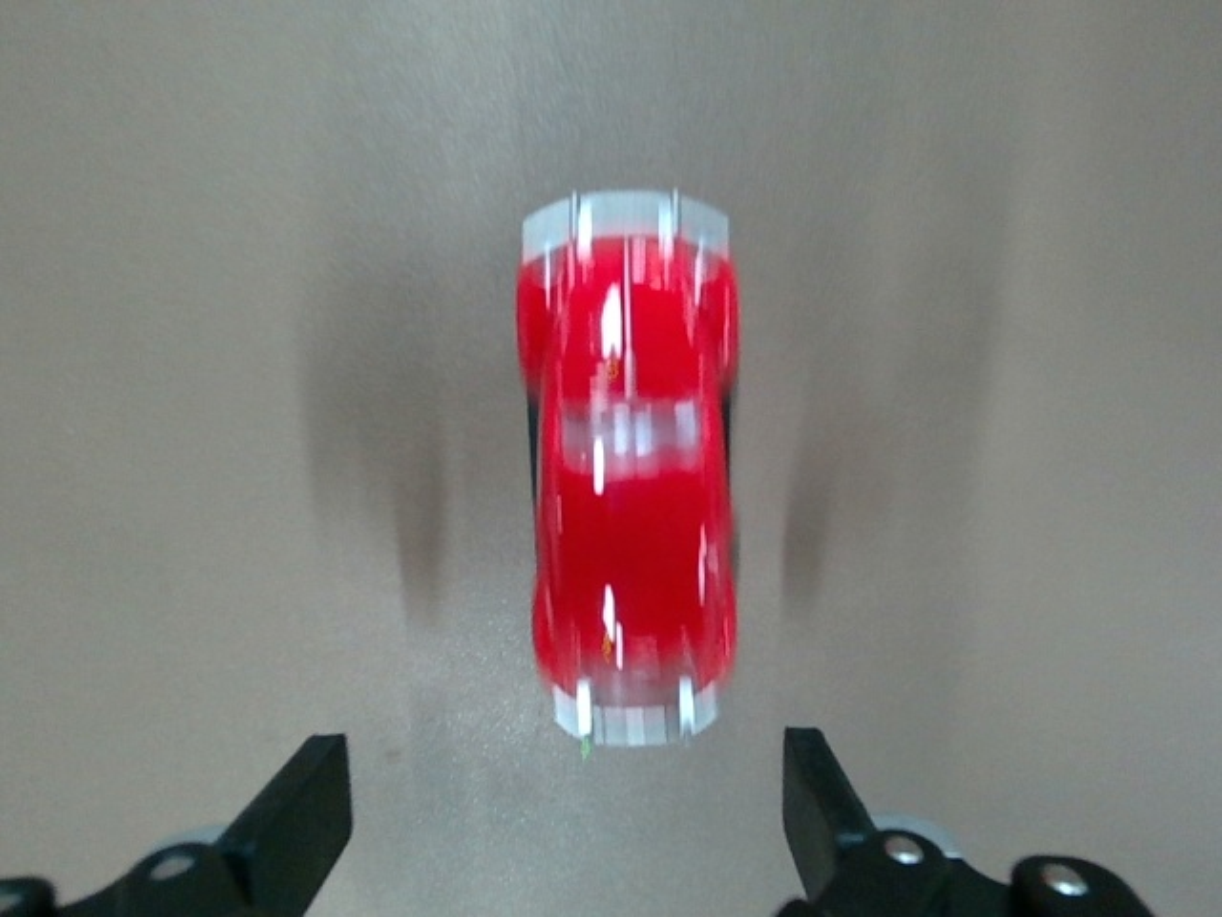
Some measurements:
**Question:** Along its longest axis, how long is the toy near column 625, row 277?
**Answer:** 113 millimetres

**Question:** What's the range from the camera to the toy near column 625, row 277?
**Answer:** 123 millimetres

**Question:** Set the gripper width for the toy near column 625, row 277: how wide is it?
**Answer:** 34 millimetres

